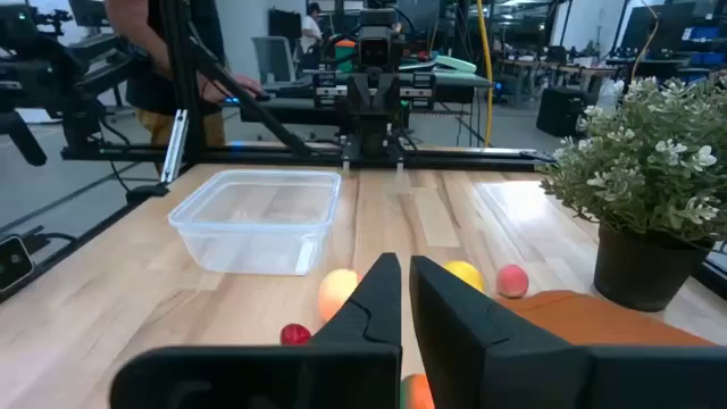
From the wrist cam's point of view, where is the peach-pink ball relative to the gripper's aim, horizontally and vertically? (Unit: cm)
Just 14.2 cm right and 14.5 cm down.
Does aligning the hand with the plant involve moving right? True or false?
True
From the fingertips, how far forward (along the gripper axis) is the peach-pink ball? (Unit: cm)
22.6 cm from the fingertips.
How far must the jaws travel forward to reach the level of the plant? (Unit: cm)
The plant: 19.0 cm.
